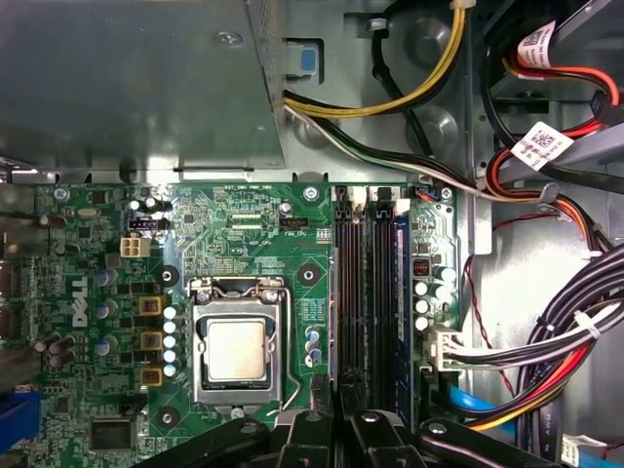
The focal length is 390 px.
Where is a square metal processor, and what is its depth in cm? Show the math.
Pixel: (235, 355)
Endpoints: (235, 319), (235, 380)
Size in pixels = 380 - 319 = 61 px
Real size ≈ 3.2 cm
Depth = focal length × real size / size in pixels = 390 × 3.2 / 61 = 20.5 cm
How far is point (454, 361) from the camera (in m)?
0.184
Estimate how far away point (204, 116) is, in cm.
12.8
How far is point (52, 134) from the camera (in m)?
0.145
